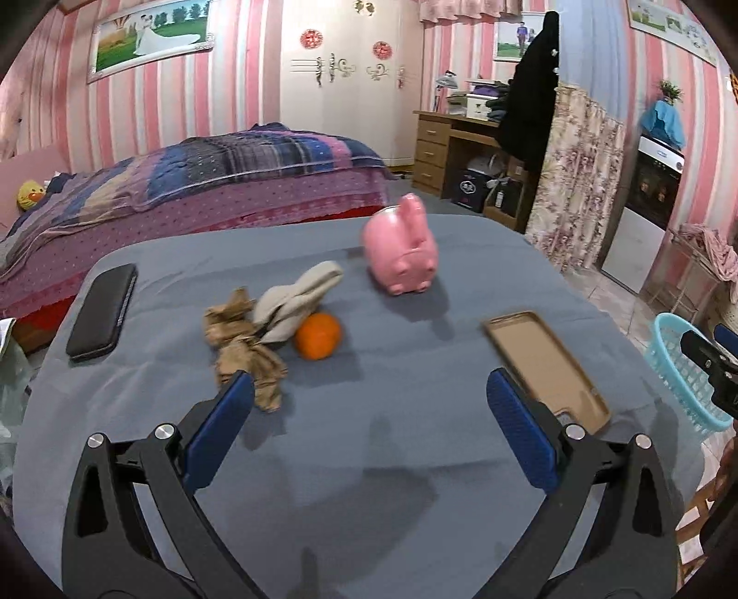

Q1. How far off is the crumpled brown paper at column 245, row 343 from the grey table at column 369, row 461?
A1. 116 mm.

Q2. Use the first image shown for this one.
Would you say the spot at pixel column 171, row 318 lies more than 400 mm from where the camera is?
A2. No.

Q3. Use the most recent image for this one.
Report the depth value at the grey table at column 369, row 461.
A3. 156 mm.

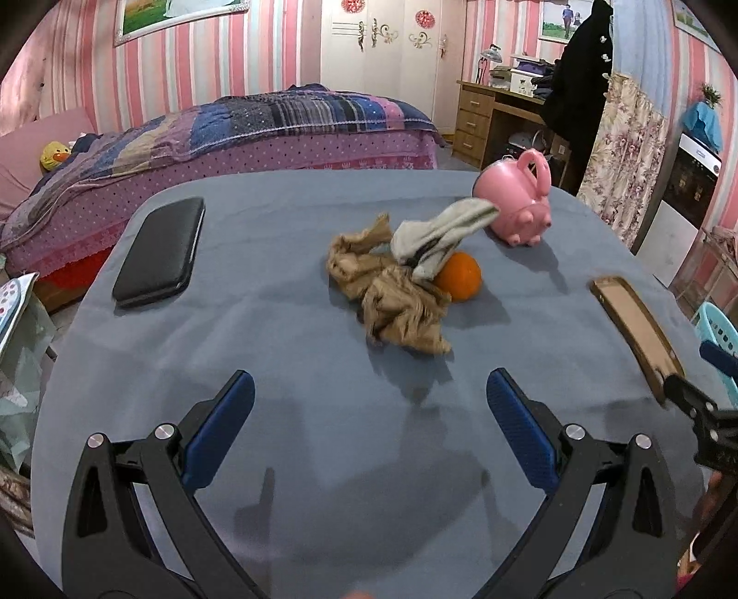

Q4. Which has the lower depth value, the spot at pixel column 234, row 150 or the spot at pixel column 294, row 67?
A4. The spot at pixel column 234, row 150.

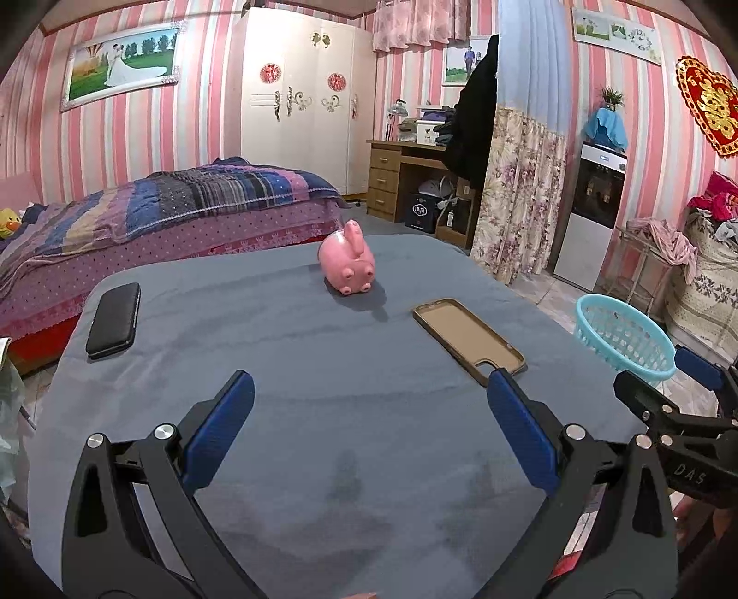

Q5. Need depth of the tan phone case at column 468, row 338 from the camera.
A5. 328 mm.

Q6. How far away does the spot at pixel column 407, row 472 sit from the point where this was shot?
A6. 185 mm.

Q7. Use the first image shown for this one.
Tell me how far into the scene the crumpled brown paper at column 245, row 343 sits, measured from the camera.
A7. 187 mm.

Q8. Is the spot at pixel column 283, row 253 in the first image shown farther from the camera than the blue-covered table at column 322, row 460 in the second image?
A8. Yes.

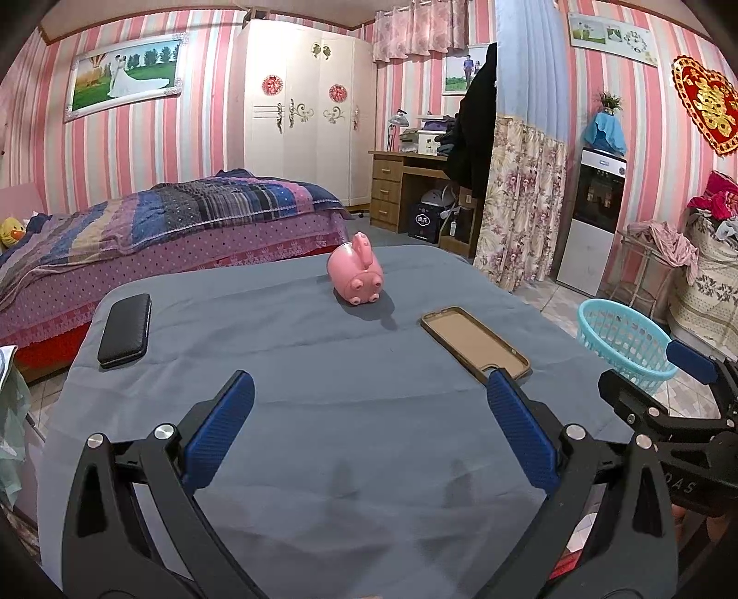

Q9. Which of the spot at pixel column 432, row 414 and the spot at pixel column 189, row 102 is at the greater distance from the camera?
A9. The spot at pixel column 189, row 102.

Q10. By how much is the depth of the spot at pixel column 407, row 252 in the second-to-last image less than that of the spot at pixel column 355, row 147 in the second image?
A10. 474 mm.

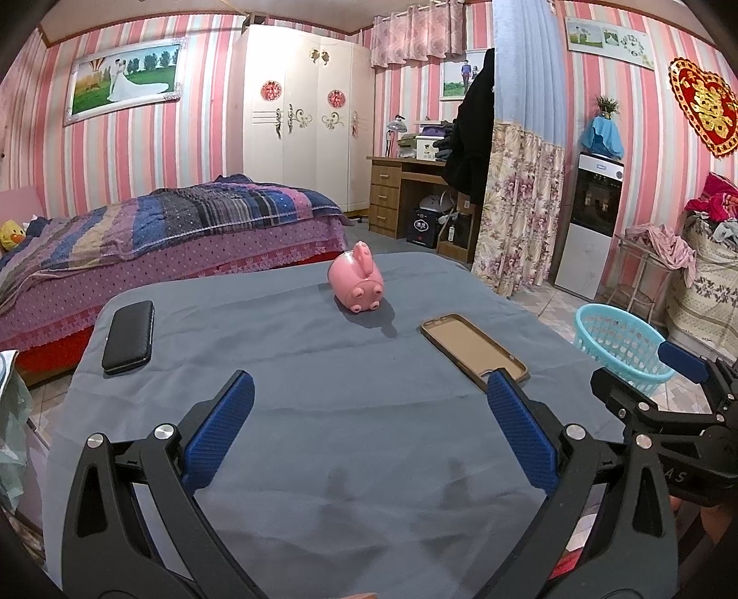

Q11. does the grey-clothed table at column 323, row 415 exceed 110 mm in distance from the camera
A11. Yes.

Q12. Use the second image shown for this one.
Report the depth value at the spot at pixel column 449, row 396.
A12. 148 mm.

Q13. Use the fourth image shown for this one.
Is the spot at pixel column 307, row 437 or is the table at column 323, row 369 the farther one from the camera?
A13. The table at column 323, row 369.

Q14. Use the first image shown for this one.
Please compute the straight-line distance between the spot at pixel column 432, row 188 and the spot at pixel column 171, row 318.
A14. 2400 mm.

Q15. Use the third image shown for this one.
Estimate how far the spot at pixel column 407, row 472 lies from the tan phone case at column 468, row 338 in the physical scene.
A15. 188 mm.

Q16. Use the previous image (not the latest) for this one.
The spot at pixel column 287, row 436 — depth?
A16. 216 mm.

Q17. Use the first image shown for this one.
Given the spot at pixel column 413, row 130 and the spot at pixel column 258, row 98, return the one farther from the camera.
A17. The spot at pixel column 413, row 130.

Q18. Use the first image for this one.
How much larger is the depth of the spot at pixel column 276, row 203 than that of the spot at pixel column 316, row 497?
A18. 907 mm.

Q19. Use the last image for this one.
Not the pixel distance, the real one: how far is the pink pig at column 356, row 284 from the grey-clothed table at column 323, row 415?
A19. 196 mm.

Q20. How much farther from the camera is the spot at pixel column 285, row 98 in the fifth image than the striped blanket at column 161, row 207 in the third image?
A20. 1280 mm.

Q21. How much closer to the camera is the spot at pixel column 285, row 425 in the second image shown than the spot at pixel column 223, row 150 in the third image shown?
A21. 2328 mm.

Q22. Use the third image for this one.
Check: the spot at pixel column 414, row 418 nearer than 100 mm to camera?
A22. No.

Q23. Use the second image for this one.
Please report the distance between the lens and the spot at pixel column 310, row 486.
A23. 109 mm.

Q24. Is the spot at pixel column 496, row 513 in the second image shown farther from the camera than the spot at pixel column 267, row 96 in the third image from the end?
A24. No.

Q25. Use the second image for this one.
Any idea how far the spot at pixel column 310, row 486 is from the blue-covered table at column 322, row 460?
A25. 15 mm.

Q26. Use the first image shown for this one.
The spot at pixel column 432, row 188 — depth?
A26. 2316 mm.

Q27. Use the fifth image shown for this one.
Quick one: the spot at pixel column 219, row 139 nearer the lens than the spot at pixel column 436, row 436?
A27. No.

